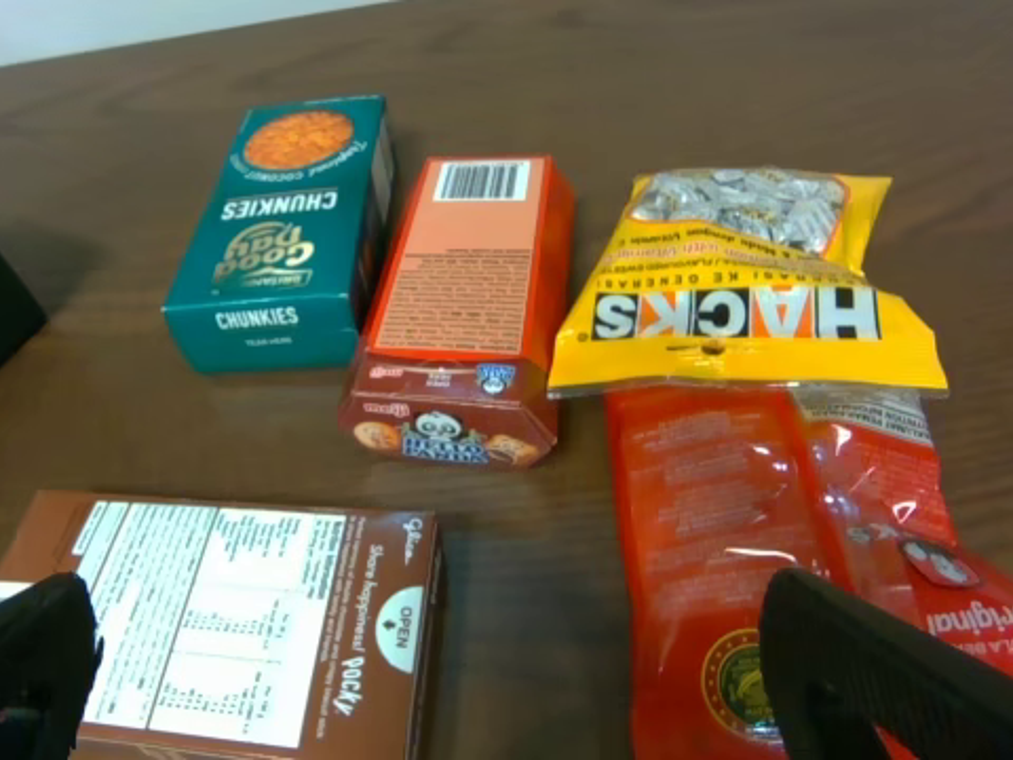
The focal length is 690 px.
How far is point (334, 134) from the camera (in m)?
0.341
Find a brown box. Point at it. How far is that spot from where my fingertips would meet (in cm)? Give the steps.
Where the fingertips would meet: at (414, 628), depth: about 9.5 cm
Brown box: at (448, 402), depth: about 23.2 cm
Ahead = object depth - fingertip depth = 23.2 - 9.5 = 13.7 cm
Right of the fingertips: about 1.1 cm
Down from the fingertips: about -2.6 cm
Total distance = sqrt(ahead^2 + right^2 + down^2) = sqrt(13.7^2 + 1.1^2 + (-2.6)^2) = 14.0 cm
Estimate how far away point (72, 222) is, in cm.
40.4
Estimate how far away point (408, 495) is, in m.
0.255
